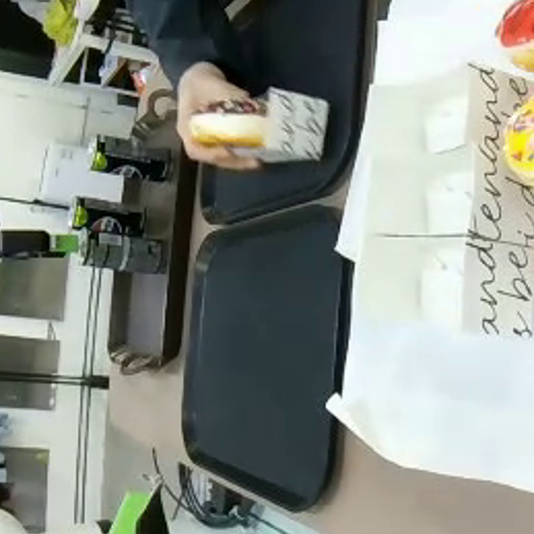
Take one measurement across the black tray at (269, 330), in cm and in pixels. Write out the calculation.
Physical size ≈ 27.0 cm
Edges: (255, 493), (274, 217)
Size in the image = sqrt((274 - 255)^2 + (493 - 217)^2) = 277 px
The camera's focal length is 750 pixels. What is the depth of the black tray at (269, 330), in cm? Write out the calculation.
Distance from the camera = focal length * physical size / size in the image = 750 * 27.0 / 277 = 73.1 cm
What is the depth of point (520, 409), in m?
0.405
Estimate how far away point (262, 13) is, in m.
0.814
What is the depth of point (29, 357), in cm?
332.4
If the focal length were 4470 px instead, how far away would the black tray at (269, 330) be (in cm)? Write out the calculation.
Distance from the camera = focal length * physical size / size in the image = 4470 * 27.0 / 277 = 435.7 cm
